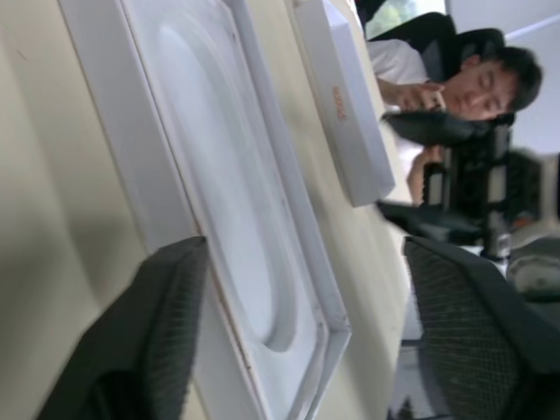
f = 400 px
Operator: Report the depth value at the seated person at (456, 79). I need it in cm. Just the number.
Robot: 107.0
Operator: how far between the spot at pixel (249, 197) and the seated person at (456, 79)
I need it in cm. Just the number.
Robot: 107.8
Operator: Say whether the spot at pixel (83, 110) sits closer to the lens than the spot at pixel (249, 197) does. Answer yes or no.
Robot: yes
